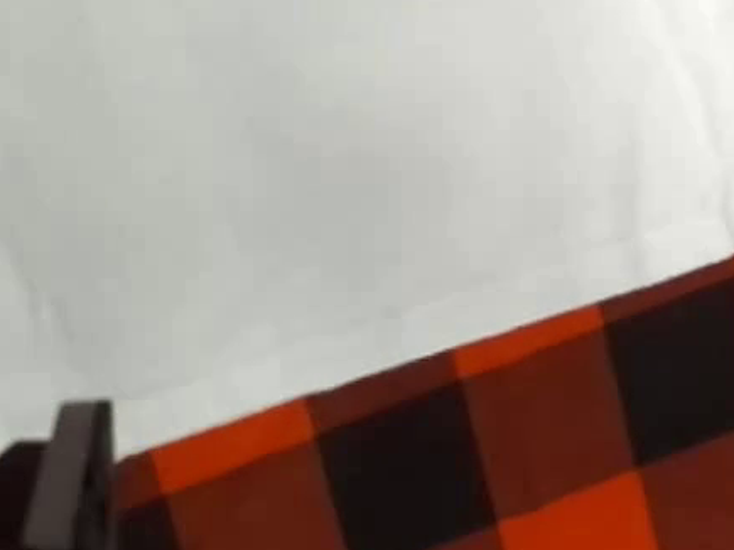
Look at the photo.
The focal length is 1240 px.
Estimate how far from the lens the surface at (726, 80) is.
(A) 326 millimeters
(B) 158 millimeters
(A)
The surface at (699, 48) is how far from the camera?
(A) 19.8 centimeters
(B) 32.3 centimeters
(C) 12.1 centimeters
(B)
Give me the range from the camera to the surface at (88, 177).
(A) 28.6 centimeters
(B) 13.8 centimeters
(A)
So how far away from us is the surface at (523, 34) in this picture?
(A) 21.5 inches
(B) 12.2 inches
(B)
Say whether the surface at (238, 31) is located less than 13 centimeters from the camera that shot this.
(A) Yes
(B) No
(B)
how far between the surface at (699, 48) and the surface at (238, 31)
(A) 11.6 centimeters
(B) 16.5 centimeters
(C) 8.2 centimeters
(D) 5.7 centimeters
(A)
